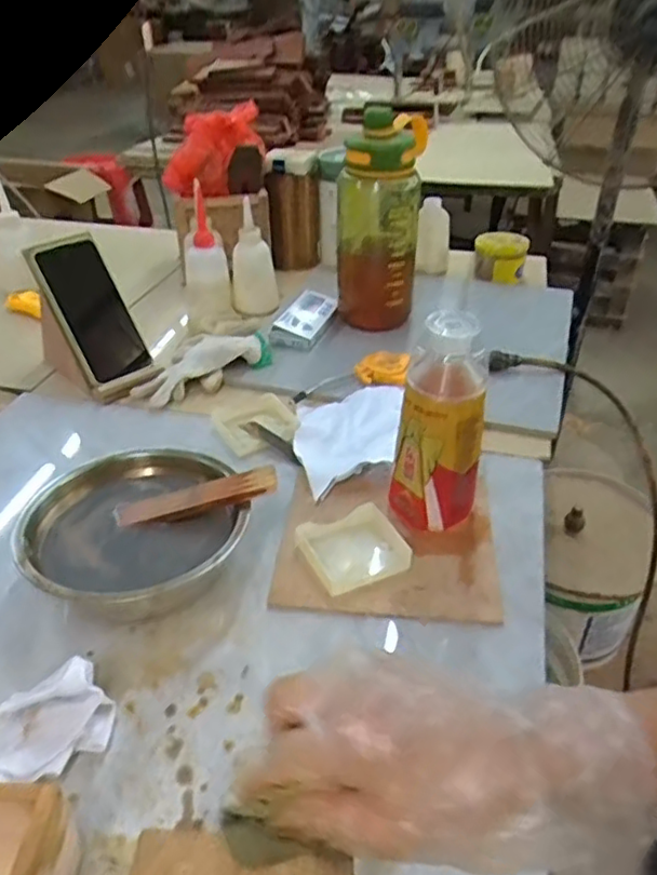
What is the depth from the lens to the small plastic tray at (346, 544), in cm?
55.7
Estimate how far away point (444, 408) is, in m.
0.53
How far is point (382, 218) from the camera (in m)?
0.82
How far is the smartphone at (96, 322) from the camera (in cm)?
79.7
